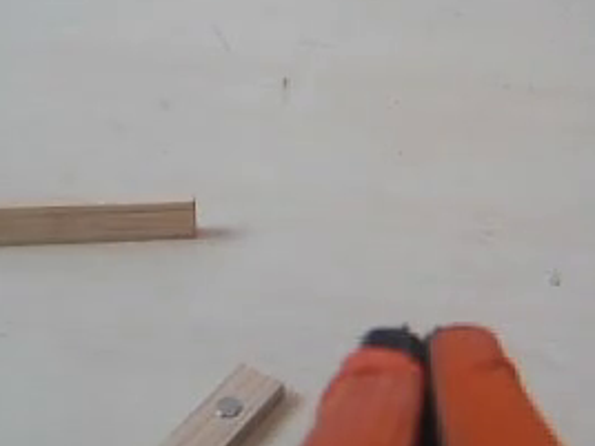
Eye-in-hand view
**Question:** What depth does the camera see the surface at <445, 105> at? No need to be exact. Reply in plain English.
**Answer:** Seen from the camera, the surface at <445, 105> lies at a depth of 20 inches.

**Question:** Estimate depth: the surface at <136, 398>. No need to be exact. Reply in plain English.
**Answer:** In this image, the depth of the surface at <136, 398> is roughly 15 inches.

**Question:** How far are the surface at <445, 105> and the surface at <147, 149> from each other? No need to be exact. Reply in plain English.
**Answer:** The surface at <445, 105> and the surface at <147, 149> are 5 inches apart.

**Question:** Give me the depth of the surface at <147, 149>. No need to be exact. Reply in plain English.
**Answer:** In this image, the depth of the surface at <147, 149> is roughly 19 inches.

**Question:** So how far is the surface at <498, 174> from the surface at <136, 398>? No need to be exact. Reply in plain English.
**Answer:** The Euclidean distance from the surface at <498, 174> to the surface at <136, 398> measures 7 inches.

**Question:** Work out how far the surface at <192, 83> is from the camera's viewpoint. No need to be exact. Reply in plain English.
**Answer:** The surface at <192, 83> is at a depth of 21 inches.

